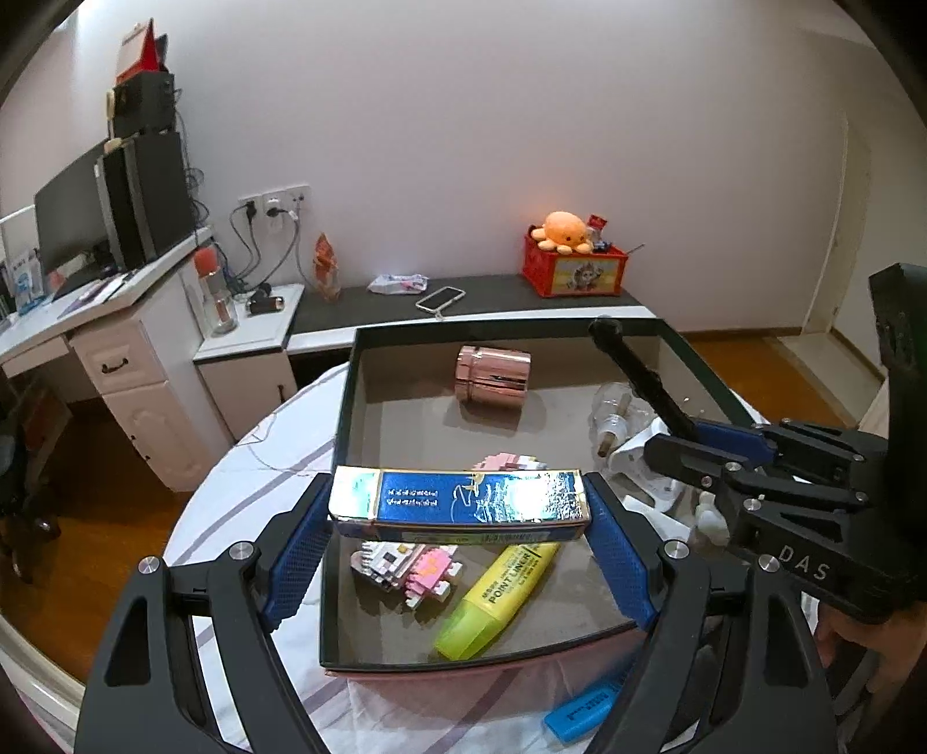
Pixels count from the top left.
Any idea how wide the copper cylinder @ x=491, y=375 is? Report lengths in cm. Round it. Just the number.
5
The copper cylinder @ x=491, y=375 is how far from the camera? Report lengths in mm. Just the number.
248
